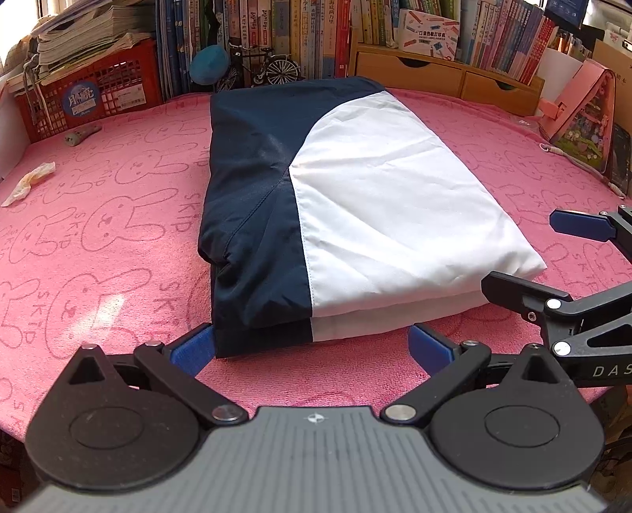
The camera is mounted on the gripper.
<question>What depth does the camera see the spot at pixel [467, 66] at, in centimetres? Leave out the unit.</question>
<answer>46.2</answer>
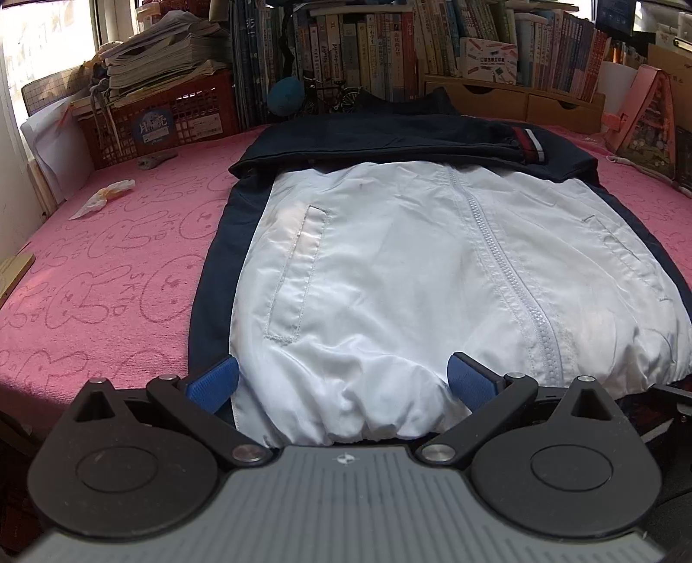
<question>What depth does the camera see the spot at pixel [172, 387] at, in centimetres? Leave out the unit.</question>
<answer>8.3</answer>
